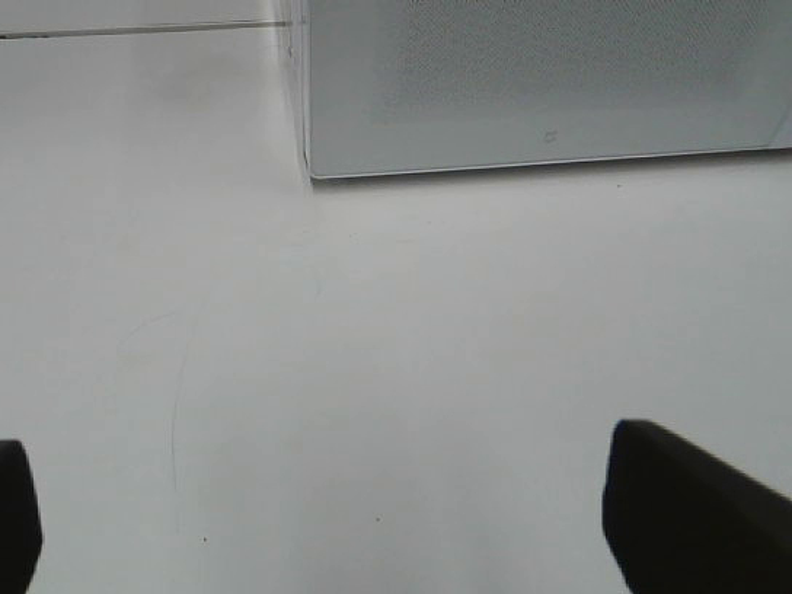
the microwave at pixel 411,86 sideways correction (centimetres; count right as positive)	6.3
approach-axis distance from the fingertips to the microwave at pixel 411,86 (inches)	15.4
